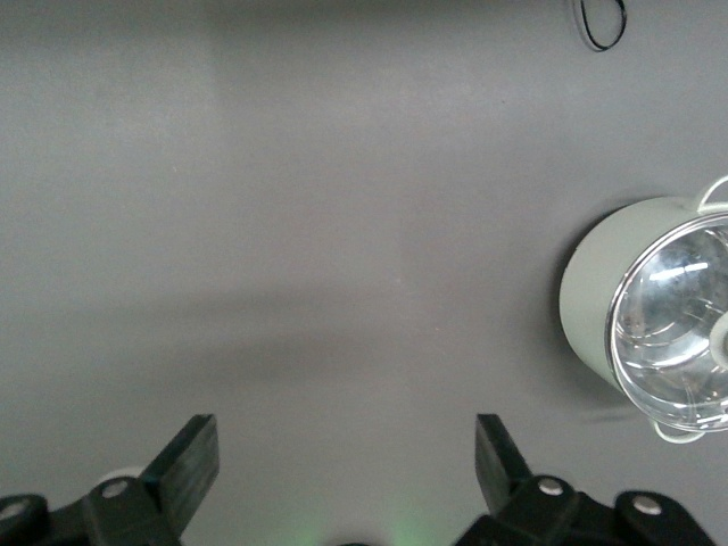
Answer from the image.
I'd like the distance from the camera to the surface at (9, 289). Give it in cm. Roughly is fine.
57 cm
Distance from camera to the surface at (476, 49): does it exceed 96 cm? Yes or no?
No
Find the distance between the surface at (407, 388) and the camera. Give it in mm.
618 mm
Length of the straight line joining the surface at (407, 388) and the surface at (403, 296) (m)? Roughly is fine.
0.14 m
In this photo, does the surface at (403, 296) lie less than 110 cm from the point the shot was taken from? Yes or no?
Yes
